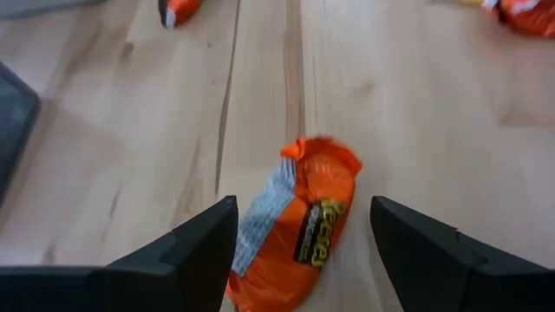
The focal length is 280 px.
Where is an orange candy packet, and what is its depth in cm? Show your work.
Location: (291, 224)
Endpoints: (250, 205), (332, 250)
Size in pixels = sqrt((332 - 250)^2 + (250 - 205)^2) = 94 px
Real size ≈ 3.6 cm
Depth = focal length * real size / size in pixels = 280 * 3.6 / 94 = 10.7 cm
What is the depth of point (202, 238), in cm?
7.1
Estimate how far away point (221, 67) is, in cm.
17.5
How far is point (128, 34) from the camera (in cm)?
20.9
